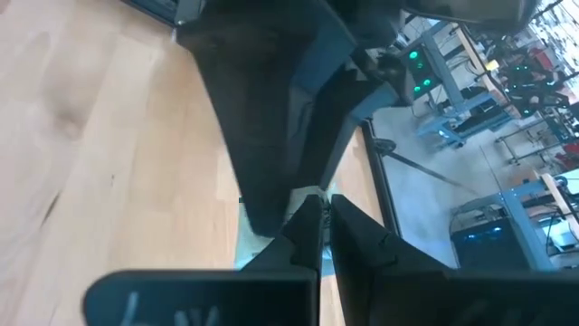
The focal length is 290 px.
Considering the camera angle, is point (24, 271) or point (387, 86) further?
point (24, 271)

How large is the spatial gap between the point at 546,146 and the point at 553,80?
2.067 feet

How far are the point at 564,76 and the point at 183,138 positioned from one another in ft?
12.129

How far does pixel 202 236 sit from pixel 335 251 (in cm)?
25.6

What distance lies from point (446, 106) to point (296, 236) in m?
3.408

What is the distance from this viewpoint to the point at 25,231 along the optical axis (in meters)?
0.223

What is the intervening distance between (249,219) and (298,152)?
0.033 meters

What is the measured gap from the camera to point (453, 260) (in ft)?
7.986

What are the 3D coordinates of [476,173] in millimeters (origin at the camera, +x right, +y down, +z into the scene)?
(2266, 142, 3533)

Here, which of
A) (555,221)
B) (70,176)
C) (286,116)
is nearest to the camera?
(286,116)

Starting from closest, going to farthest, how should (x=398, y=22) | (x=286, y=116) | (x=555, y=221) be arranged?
(x=286, y=116), (x=398, y=22), (x=555, y=221)

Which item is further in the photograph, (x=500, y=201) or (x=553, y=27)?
(x=553, y=27)

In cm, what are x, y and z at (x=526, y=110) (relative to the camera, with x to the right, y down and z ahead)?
(236.1, -51.2, 290.1)

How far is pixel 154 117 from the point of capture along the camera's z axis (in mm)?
335

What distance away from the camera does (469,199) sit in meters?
3.240

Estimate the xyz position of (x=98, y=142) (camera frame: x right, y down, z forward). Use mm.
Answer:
(-185, -18, 285)

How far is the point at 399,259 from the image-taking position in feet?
0.199

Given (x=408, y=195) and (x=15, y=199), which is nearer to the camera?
(x=15, y=199)

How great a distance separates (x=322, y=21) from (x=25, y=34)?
343 mm

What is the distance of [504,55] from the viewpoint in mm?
2907

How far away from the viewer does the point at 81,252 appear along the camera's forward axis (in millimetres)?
239

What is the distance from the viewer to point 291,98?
0.324 feet

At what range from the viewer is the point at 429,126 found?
3.073m
